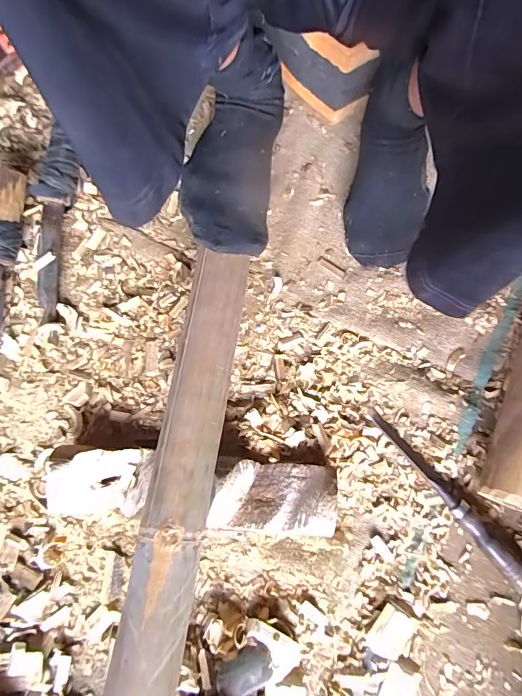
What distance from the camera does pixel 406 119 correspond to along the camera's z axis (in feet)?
1.37

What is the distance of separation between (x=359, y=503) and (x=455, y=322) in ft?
0.79

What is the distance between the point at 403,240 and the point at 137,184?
333mm

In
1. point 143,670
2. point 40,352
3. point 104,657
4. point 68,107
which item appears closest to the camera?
point 68,107

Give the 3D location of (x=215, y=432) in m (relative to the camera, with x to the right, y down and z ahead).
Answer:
(-0.044, 0.083, 0.410)

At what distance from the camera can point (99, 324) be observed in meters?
0.51

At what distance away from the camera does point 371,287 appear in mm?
523

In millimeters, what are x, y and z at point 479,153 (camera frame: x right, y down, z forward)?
(139, -123, 276)

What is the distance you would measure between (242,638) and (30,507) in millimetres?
267

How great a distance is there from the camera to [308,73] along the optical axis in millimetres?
527

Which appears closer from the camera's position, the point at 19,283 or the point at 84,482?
the point at 84,482

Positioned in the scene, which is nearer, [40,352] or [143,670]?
[143,670]

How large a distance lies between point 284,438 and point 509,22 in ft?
1.25

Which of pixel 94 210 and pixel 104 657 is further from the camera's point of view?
pixel 94 210

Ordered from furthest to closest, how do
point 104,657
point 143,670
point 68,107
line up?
point 104,657 → point 143,670 → point 68,107

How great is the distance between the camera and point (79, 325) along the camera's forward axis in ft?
1.65

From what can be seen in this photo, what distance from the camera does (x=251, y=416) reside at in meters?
0.47

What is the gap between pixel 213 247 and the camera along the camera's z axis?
443mm

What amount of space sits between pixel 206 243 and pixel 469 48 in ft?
0.92

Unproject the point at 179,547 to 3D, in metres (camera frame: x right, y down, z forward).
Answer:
(-0.071, 0.173, 0.361)

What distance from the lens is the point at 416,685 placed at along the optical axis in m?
0.42

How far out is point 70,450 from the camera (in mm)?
439
